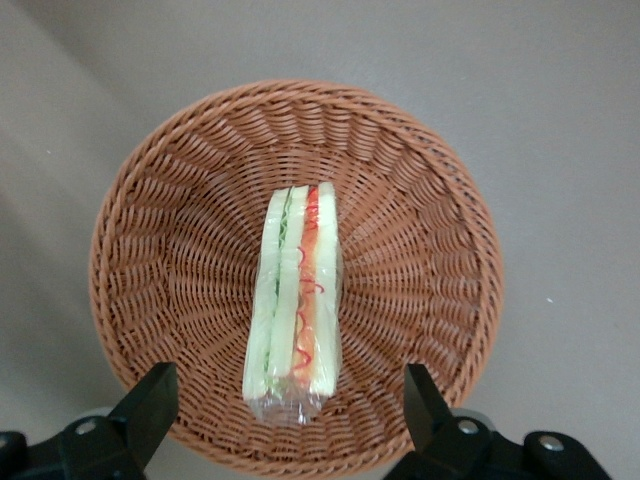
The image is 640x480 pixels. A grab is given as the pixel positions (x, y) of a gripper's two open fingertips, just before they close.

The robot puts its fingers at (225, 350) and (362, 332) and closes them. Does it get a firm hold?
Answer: Yes

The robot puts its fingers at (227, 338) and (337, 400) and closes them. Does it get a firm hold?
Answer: Yes

